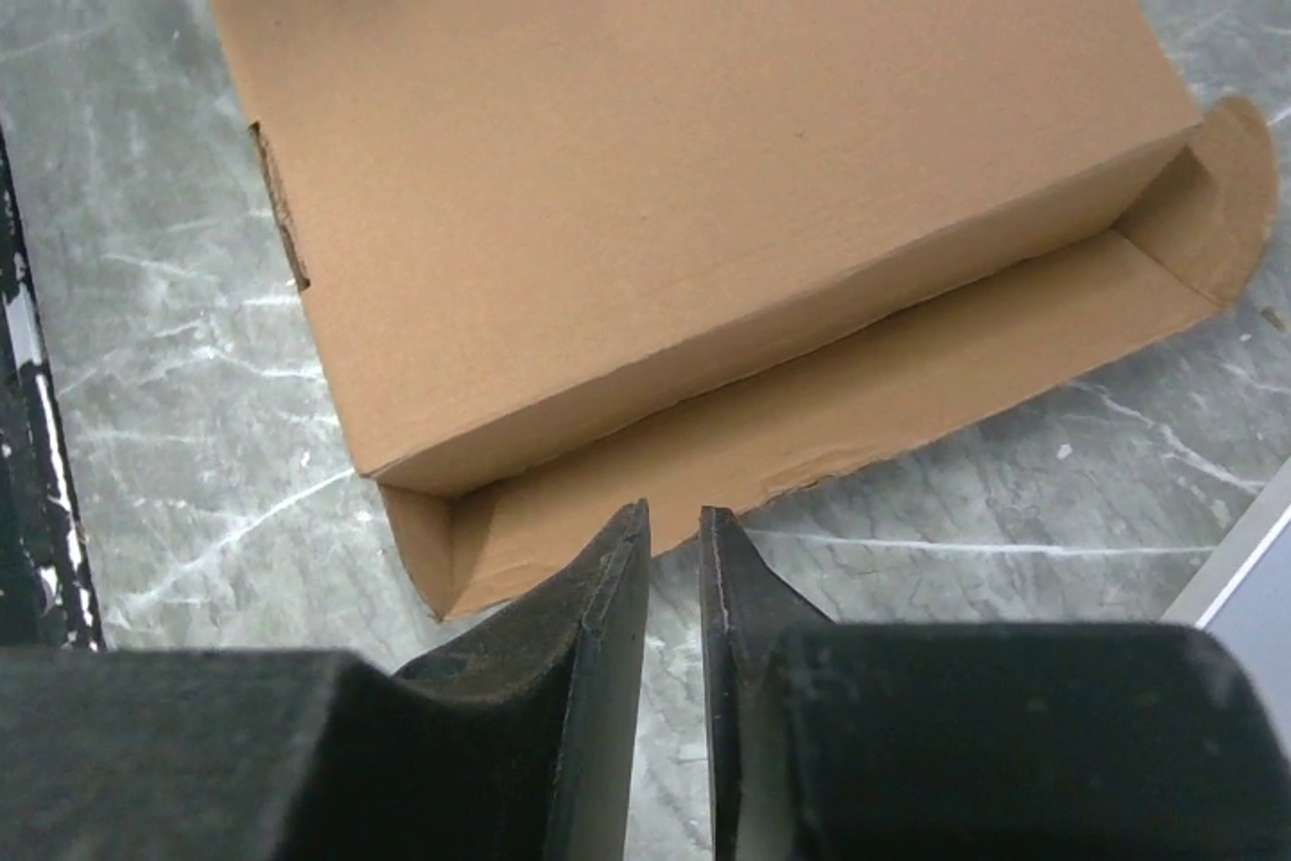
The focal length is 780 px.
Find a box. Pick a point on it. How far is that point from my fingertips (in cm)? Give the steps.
Where the fingertips would meet: pixel (676, 524), depth ≈ 14.9 cm
Box: pixel (684, 183), depth ≈ 22.6 cm
Ahead = object depth - fingertip depth = 22.6 - 14.9 = 7.7 cm
Right of the fingertips ≈ -0.1 cm
Down from the fingertips ≈ -8.9 cm
Straight-line distance = √(ahead² + right² + down²) = √(7.7² + (-0.1)² + (-8.9)²) = 11.8 cm
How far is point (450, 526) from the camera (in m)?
0.257
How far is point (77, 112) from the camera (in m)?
0.319
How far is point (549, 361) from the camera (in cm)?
22.0
